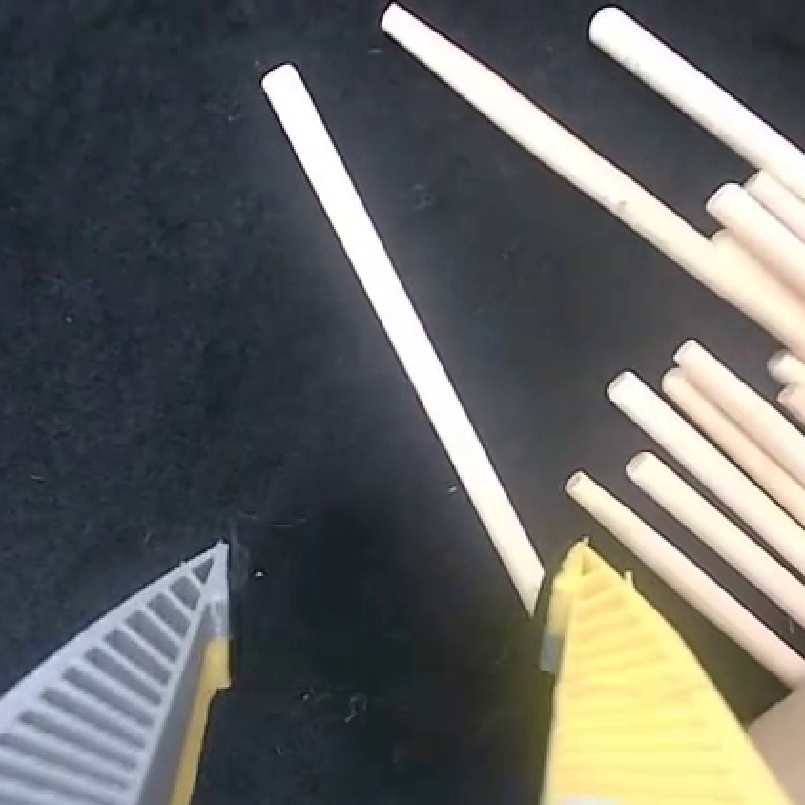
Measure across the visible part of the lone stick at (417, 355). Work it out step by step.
Actual span ≈ 9.8 cm
Edges: (274, 69), (537, 594)
Span in the image = √((537 − 274)² + (594 − 69)²) = 587 px
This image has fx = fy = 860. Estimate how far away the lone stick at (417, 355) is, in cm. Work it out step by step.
Depth = focal length × actual span / span in the image = 860 × 9.8 / 587 = 14.4 cm
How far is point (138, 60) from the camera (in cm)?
13.9
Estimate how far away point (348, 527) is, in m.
0.146
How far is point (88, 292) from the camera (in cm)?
14.1
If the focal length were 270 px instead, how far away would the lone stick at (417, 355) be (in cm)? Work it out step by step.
Depth = focal length × actual span / span in the image = 270 × 9.8 / 587 = 4.5 cm
